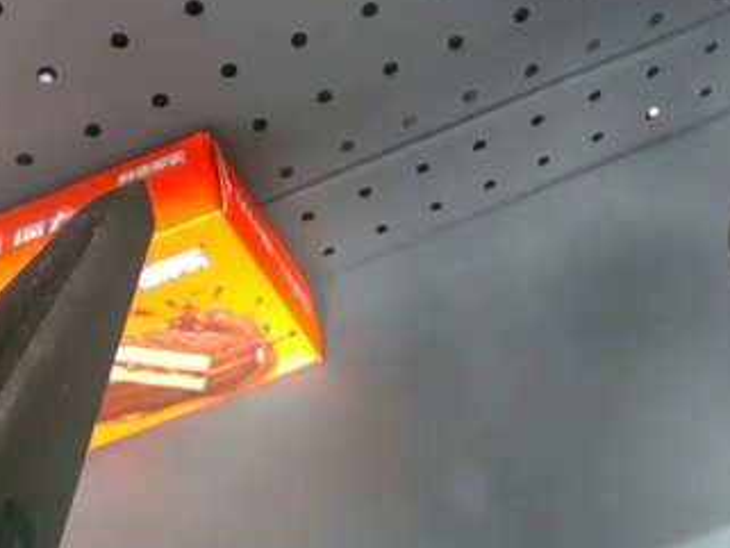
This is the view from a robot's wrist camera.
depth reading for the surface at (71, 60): 0.222 m
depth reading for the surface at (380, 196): 0.298 m
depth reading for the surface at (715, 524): 0.234 m
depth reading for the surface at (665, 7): 0.266 m
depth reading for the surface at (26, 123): 0.234 m
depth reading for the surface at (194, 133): 0.253 m
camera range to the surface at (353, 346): 0.302 m
